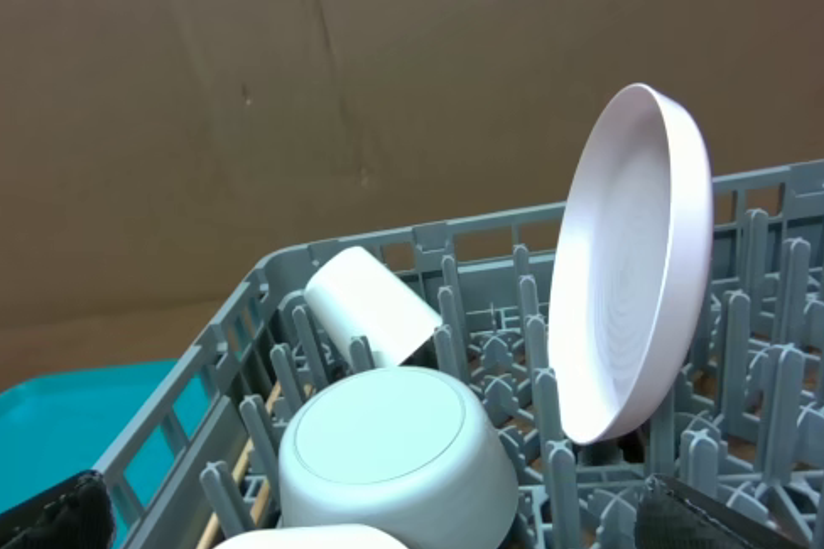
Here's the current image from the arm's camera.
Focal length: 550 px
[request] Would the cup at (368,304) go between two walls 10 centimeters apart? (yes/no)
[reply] Yes
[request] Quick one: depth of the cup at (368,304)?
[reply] 37.1 centimeters
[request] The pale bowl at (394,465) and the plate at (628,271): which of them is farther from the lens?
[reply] The plate
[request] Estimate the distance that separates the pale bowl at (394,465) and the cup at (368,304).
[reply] 16.2 centimeters
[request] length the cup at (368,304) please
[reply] 8.9 centimeters
